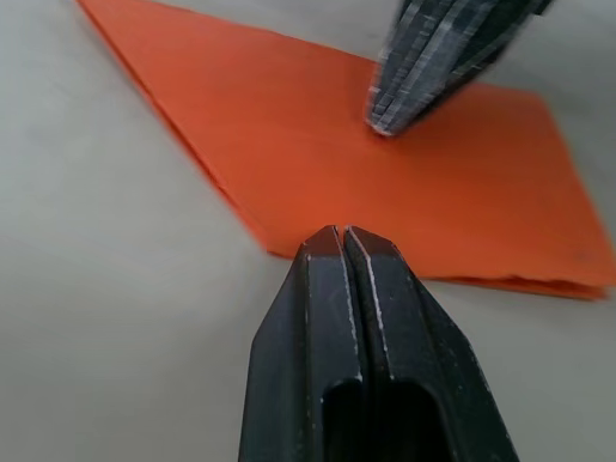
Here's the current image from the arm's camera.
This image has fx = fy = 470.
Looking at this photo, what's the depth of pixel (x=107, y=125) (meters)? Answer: 0.122
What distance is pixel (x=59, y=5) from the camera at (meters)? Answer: 0.144
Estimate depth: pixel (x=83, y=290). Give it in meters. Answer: 0.098
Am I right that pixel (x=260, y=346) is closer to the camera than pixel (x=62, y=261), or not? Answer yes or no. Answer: Yes.
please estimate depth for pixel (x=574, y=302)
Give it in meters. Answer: 0.115
